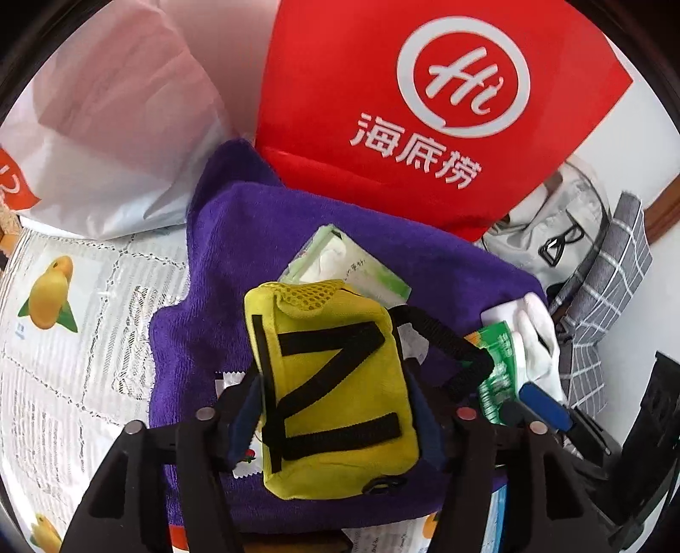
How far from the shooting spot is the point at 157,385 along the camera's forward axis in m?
0.11

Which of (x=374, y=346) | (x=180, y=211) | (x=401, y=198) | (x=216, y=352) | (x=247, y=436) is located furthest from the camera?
(x=401, y=198)

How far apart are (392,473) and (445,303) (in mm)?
164

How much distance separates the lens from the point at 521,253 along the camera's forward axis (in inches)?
9.43

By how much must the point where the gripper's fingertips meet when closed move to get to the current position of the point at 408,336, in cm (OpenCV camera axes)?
(4.8, -0.8, 3.7)

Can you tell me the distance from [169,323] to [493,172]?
236 mm

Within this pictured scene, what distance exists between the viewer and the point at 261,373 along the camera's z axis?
0.334ft

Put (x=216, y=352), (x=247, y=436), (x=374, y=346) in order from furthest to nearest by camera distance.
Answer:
(x=216, y=352) > (x=374, y=346) > (x=247, y=436)

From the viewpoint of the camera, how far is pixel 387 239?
0.648ft

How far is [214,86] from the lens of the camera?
122mm

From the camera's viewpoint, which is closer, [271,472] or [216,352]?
[271,472]

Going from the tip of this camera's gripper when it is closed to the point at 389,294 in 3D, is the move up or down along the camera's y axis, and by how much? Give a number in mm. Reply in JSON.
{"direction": "up", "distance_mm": 35}

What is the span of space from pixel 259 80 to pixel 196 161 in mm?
71

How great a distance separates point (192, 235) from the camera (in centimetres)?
15.4

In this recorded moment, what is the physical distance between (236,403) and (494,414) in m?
0.19

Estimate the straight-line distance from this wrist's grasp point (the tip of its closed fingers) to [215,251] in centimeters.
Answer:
9.4

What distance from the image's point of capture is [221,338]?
0.14 meters

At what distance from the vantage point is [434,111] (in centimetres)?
12.3

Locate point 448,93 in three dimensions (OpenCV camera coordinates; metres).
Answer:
(0.066, -0.119, 0.109)

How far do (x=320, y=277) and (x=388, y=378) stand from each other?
7.8 centimetres

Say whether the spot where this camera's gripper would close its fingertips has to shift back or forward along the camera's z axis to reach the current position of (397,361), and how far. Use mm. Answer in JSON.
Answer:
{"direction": "back", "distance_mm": 24}

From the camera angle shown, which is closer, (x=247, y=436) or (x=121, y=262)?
(x=247, y=436)

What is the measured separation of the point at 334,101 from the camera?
0.13m

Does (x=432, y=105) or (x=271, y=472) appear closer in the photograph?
(x=271, y=472)

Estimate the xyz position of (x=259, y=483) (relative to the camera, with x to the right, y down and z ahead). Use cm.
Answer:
(-4.2, 10.5, 11.3)

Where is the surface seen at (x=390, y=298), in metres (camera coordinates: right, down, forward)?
(0.035, 0.002, 0.164)

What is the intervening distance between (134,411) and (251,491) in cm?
8.9
